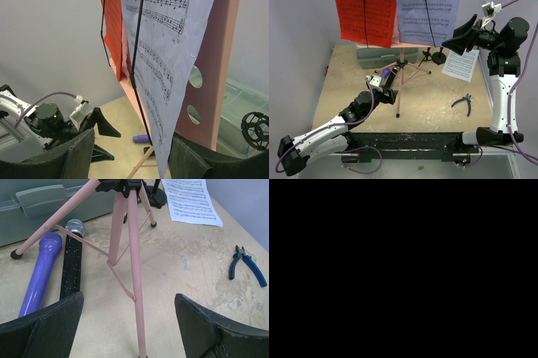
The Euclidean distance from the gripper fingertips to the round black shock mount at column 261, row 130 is 0.42 m.
